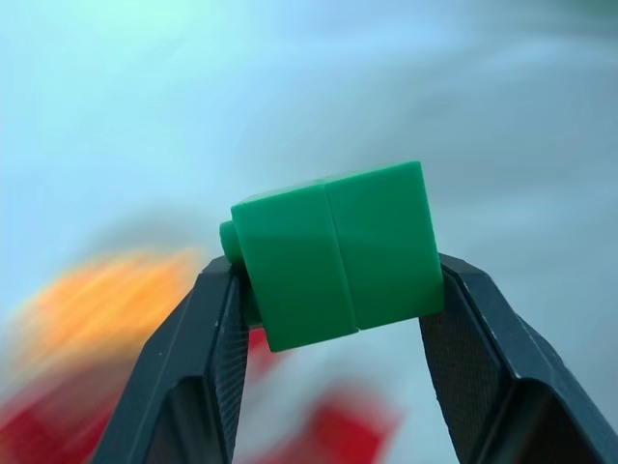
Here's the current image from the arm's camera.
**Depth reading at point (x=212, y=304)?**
approx. 0.072 metres

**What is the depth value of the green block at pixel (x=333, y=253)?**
approx. 0.079 metres

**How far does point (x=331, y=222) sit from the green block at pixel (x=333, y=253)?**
approx. 0.006 metres

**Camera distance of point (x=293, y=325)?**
approx. 0.082 metres

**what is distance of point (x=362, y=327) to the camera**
approx. 0.083 metres

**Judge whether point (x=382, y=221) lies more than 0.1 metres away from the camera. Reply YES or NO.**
NO

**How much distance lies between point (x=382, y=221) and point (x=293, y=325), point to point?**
approx. 0.029 metres

